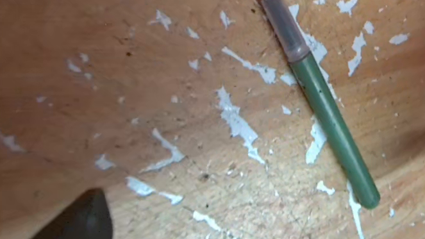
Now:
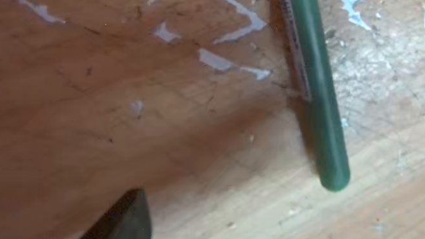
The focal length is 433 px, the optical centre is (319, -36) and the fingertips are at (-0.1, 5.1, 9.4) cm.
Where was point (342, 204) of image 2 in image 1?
out of view
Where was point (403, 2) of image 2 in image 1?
[290, 141]
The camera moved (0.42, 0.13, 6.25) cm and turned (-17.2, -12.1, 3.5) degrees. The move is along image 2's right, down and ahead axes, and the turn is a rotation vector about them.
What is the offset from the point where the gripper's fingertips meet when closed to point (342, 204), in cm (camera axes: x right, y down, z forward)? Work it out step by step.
Match in image 1: out of view, so can't triangulate
Depth ≈ 14.9 cm
Right of the camera ≈ 0.8 cm
Down from the camera ≈ 7.7 cm
Offset = (right, down, depth) - fingertips = (0.8, 7.7, 14.9) - (-0.1, 5.1, 9.4) = (0.9, 2.6, 5.5) cm
Would the fingertips close on that exact spot? no
